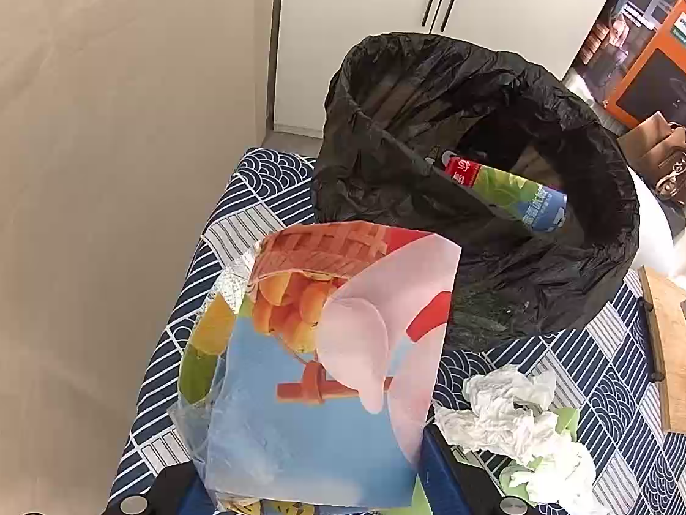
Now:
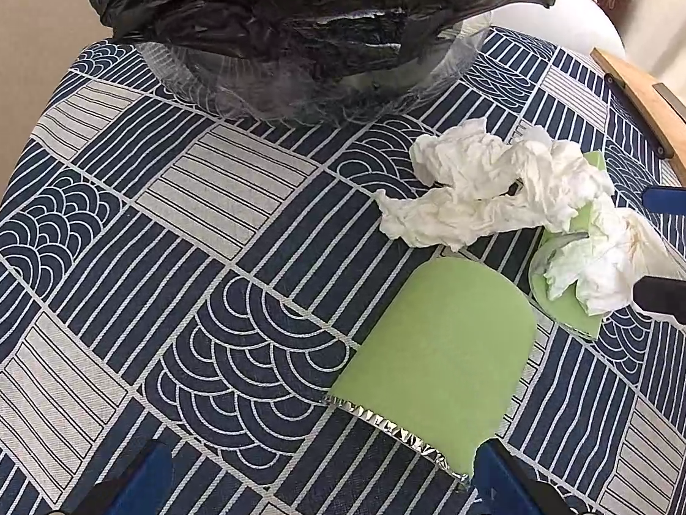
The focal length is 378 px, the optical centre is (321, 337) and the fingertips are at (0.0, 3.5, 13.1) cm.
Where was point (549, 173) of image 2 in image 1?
[528, 435]
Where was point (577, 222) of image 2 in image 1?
[532, 464]
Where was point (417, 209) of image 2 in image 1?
[455, 419]
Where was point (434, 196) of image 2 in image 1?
[466, 417]
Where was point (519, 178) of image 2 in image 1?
[511, 431]
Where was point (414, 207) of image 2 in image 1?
[454, 417]
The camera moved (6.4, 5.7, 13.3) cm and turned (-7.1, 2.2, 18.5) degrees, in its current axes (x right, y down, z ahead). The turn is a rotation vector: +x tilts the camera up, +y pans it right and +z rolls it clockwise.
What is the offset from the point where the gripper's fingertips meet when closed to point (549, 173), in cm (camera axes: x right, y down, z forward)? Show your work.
In image 1: (528, 435)
Lens distortion: too large to triangulate
Depth by eye: about 12.0 cm
Right of the camera: about 9.1 cm
Down from the camera: about -6.5 cm
Offset = (right, down, depth) - fingertips = (9.1, -6.5, 12.0) - (0.0, 3.5, 13.1) = (9.1, -10.0, -1.1) cm
If I closed now, would that point be between the fingertips? no
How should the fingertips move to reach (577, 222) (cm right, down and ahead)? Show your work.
In image 1: (532, 464)
Lens distortion: too large to triangulate
Depth by eye: about 12.3 cm
Right of the camera: about 10.5 cm
Down from the camera: about -4.7 cm
Offset = (right, down, depth) - fingertips = (10.5, -4.7, 12.3) - (0.0, 3.5, 13.1) = (10.5, -8.2, -0.8) cm
If I closed now, would that point be between the fingertips? no
